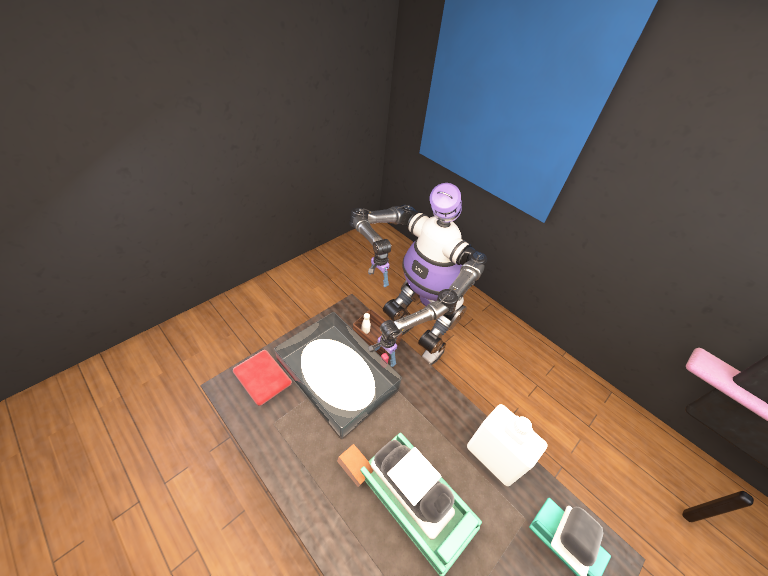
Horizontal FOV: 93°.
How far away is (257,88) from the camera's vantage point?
221.4cm

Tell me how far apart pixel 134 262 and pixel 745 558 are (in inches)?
157.85

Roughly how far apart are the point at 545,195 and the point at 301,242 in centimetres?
203.8

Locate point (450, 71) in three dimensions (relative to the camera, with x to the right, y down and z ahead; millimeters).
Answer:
(443, -1443, 2408)

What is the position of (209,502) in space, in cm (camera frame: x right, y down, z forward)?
(-95.7, 117.6, 198.2)

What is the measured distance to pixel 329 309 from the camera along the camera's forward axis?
2014 millimetres

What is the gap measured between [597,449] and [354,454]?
1.823 meters

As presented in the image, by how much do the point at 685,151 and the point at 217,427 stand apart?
9.838 feet

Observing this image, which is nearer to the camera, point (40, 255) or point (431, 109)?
point (40, 255)

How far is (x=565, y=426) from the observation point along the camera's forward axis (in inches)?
96.98

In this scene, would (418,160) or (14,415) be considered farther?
(418,160)

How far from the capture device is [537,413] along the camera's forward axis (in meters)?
2.510

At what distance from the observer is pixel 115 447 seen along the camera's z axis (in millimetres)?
2127

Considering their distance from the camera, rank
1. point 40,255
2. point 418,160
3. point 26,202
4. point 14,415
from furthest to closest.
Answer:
point 418,160
point 14,415
point 40,255
point 26,202

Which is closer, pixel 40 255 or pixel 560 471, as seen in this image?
pixel 40 255

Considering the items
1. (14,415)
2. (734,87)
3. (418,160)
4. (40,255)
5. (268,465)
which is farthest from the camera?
(418,160)

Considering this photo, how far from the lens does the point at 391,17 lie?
257.1cm

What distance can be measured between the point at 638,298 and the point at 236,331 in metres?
2.778

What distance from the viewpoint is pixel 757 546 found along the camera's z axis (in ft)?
6.803

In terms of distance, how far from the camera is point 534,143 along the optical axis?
222.1cm

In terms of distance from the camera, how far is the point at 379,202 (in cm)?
374.6

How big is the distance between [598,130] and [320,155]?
190.0cm

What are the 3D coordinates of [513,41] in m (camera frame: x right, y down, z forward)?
(0.732, -1.393, 2.043)
